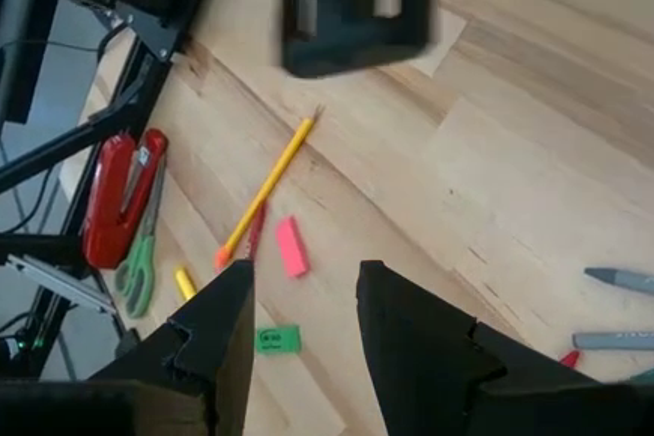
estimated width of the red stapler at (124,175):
2.5 inches
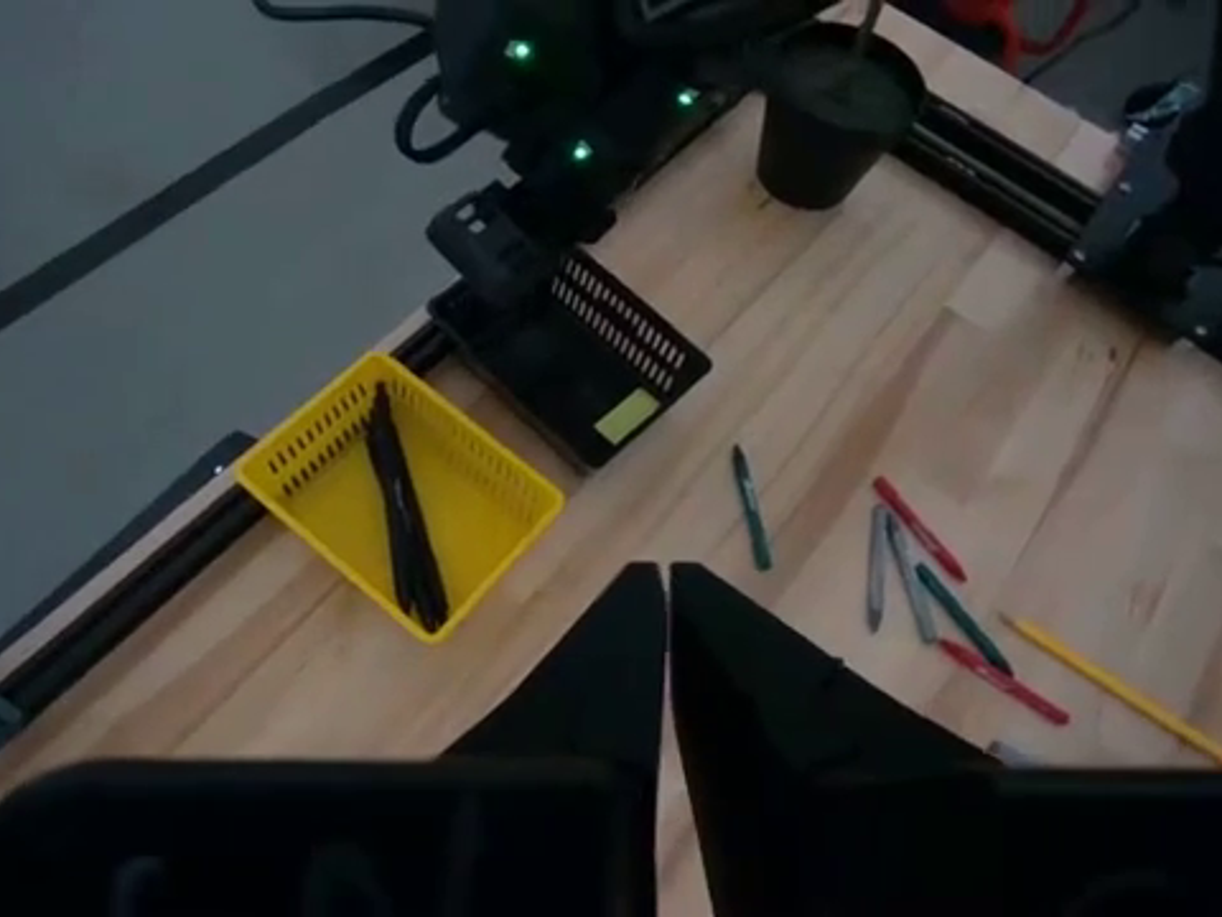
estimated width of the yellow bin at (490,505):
6.0 inches
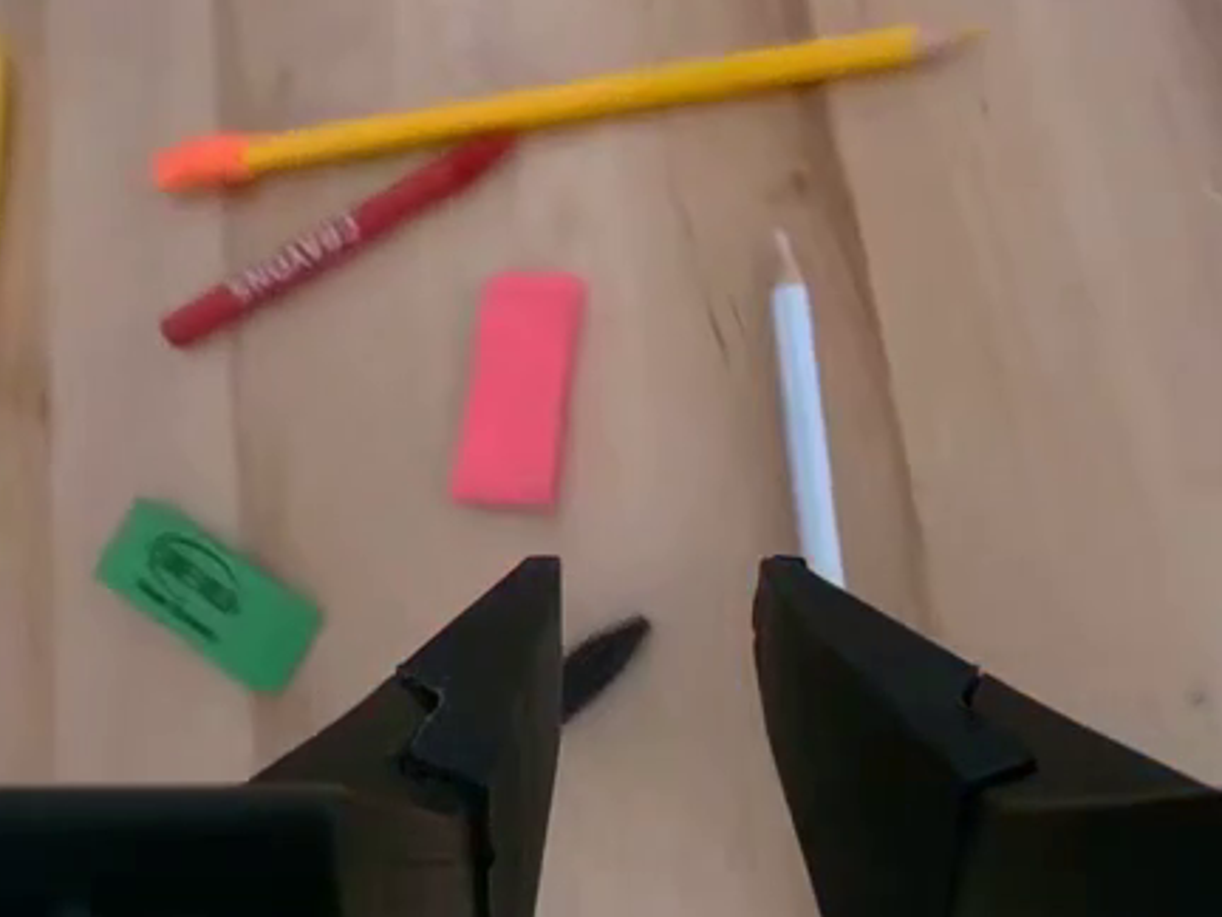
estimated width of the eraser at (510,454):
0.8 inches
